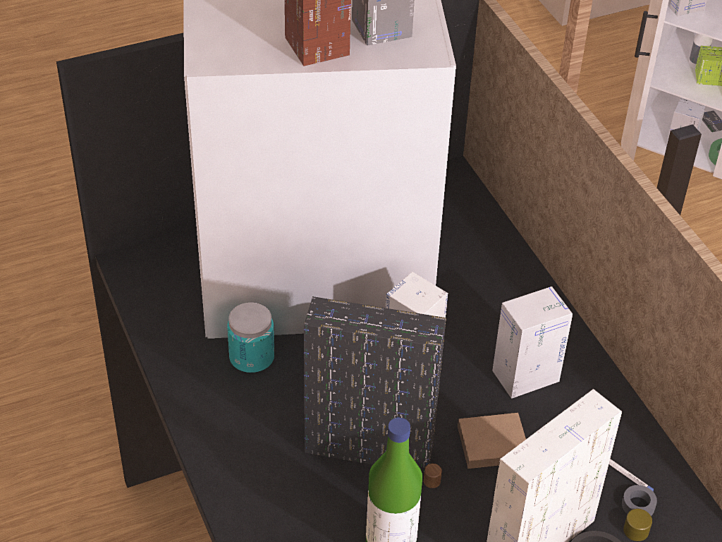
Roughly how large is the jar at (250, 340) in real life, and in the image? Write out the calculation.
Actual span ≈ 11.7 cm
Opposite edges: (249, 302), (252, 371)
Apparent span = √((252 - 249)² + (371 - 302)²) = 69 px
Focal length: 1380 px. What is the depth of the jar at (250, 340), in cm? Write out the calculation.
Depth = focal length · actual span / apparent span = 1380 · 11.7 / 69 = 234.0 cm
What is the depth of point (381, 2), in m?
1.994
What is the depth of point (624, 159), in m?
2.159
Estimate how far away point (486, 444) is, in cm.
220.6
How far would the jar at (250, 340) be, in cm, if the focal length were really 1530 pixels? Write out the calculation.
Depth = focal length · actual span / apparent span = 1530 · 11.7 / 69 = 259.4 cm
